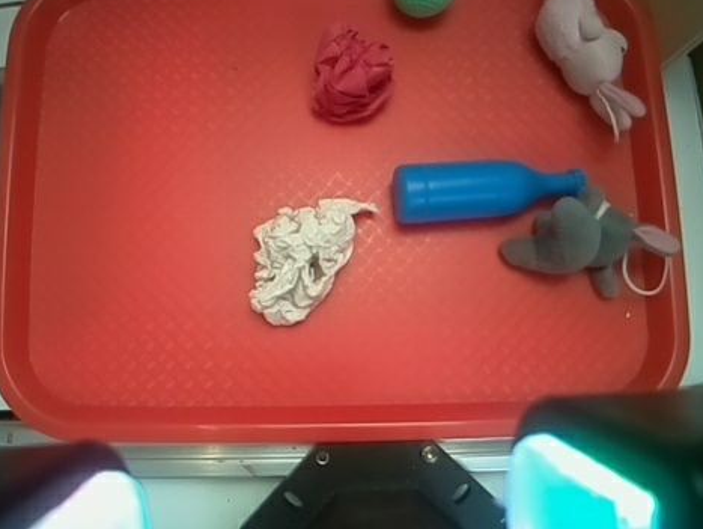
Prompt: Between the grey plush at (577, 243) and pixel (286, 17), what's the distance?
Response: 22.4 centimeters.

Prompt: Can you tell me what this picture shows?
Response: A red tray seen from above holds crumpled pieces of white and red material, a blue bottle, a grey plush toy, a pink plush toy and part of a green round object, with dark gripper parts at the bottom edge.

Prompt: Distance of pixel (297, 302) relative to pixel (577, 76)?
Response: 21.4 centimeters.

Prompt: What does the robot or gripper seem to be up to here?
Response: It seems to be getting ready to pick up objects from a tray.

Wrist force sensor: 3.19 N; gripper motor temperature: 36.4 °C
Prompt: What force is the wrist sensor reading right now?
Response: 3.19 N

